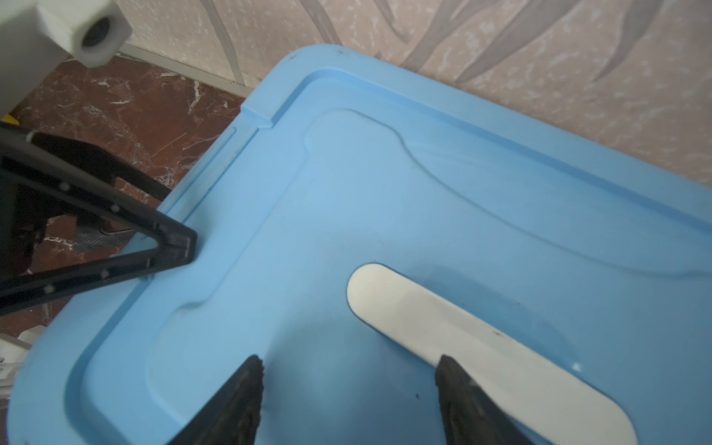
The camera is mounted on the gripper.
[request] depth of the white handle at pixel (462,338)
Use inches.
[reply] 4.0
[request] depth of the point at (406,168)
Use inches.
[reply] 5.2
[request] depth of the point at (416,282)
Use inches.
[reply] 4.4
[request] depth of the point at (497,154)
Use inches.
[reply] 5.3
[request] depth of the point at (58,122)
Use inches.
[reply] 15.6
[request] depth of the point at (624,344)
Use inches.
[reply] 3.9
